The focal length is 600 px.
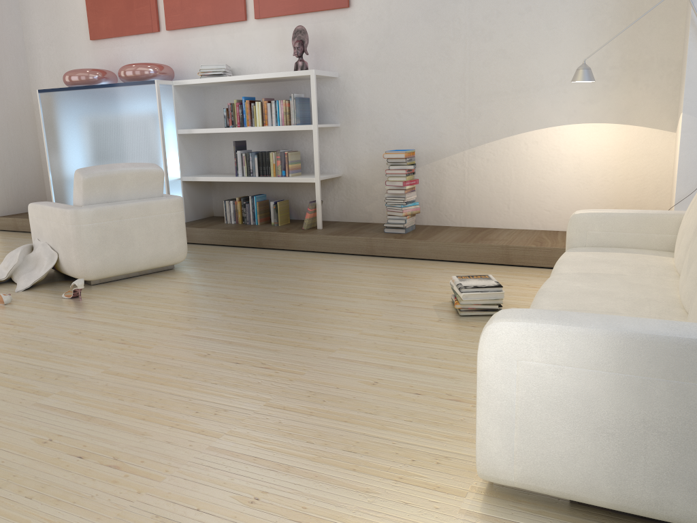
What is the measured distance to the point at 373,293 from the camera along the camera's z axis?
3.95m

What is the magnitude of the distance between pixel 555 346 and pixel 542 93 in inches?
150

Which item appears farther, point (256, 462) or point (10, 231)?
point (10, 231)

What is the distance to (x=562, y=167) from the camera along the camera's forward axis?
4.92 m

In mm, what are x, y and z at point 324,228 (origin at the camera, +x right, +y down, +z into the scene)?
(-222, -303, 5546)

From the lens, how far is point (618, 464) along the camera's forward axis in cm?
154

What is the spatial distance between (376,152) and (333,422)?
3728 mm

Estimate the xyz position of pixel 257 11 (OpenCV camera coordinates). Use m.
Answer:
(-0.87, -2.39, 5.79)

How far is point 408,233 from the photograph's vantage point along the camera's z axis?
516 cm

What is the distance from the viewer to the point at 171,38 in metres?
6.34

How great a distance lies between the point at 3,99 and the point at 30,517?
6.74 metres

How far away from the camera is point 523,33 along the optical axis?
4832 mm

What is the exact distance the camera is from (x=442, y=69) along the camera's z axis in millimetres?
5173

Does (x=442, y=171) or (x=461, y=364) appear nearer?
(x=461, y=364)

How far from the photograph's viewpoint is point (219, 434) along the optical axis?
219 cm

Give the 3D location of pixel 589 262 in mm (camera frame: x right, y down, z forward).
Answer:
(1180, 5, 2961)

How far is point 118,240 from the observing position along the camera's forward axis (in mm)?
4388

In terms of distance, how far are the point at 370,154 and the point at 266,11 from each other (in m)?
1.70

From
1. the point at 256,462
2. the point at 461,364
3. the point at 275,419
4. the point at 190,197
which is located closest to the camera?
the point at 256,462

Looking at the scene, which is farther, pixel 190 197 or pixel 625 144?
pixel 190 197

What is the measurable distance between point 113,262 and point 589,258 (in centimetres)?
322

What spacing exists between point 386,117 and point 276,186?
1.38 meters

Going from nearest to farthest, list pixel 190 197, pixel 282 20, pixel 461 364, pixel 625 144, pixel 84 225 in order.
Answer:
pixel 461 364 → pixel 84 225 → pixel 625 144 → pixel 282 20 → pixel 190 197
